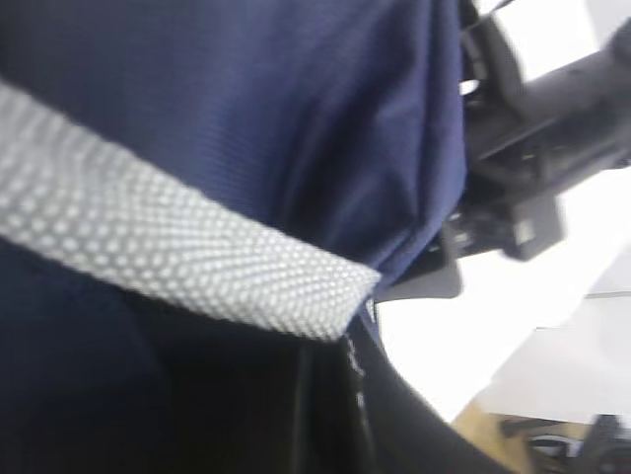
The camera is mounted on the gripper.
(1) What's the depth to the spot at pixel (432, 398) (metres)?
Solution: 0.389 m.
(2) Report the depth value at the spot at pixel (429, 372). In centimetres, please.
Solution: 39.2 cm.
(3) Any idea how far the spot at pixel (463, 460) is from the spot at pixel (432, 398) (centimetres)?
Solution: 35.2 cm.
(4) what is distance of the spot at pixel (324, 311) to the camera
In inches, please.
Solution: 4.0 in.
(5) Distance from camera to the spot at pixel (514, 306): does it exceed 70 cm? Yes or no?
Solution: No.
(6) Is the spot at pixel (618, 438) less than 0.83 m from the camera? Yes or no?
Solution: Yes.
